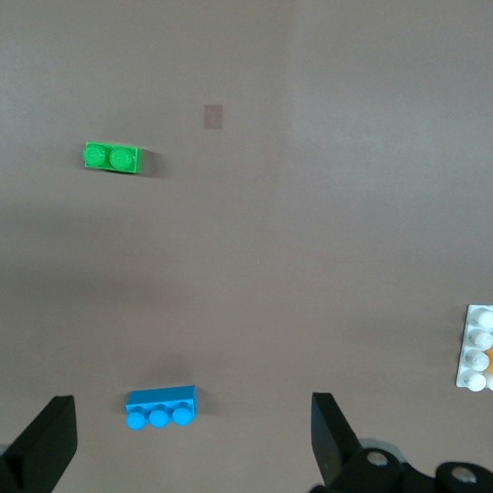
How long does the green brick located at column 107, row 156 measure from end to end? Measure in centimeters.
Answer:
That's around 6.9 cm.
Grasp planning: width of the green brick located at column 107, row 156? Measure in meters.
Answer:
Close to 0.033 m.
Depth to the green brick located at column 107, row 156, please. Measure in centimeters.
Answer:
Its depth is about 48.8 cm.
